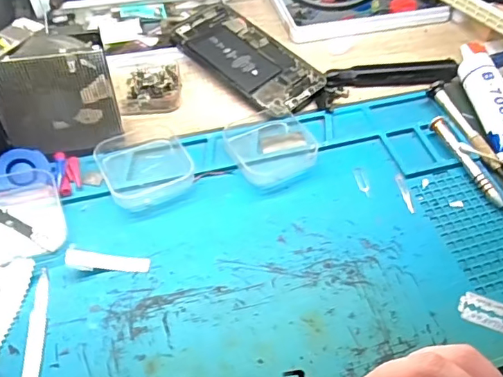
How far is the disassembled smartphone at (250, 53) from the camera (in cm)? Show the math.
Opposite edges: (188, 17), (308, 105)
Physical size parallel to the image plane: about 13.7 cm
Size in the image = sqrt((308 - 188)^2 + (105 - 17)^2) = 149 px
Focal length: about 490 px
Distance from the camera = focal length * physical size / size in the image = 490 * 13.7 / 149 = 45.1 cm
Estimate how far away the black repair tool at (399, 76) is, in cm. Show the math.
Opposite edges: (326, 80), (457, 71)
Physical size parallel to the image plane: about 12.2 cm
Size in the image = sqrt((457 - 326)^2 + (80 - 71)^2) = 131 px
Distance from the camera = focal length * physical size / size in the image = 490 * 12.2 / 131 = 45.6 cm
